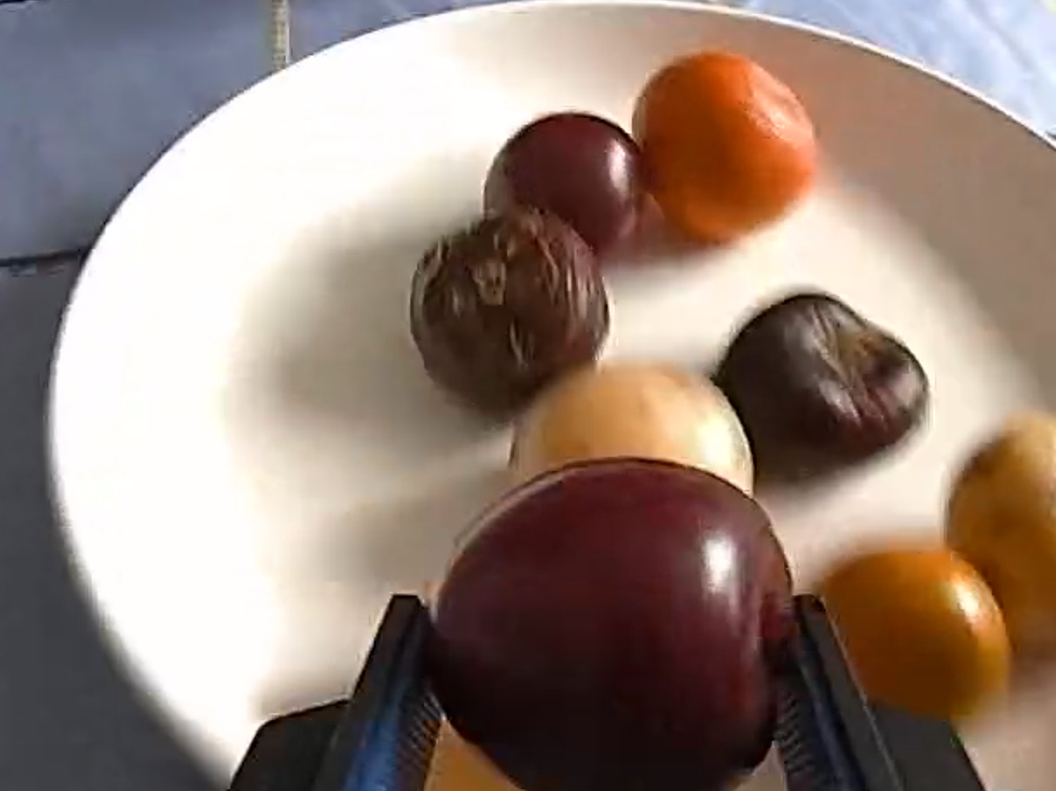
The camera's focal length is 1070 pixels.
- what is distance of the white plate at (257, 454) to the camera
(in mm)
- 210 millimeters
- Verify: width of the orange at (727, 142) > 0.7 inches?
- yes
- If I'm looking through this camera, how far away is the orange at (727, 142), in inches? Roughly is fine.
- 10 inches
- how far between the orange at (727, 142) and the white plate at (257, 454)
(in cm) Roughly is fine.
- 13 centimeters
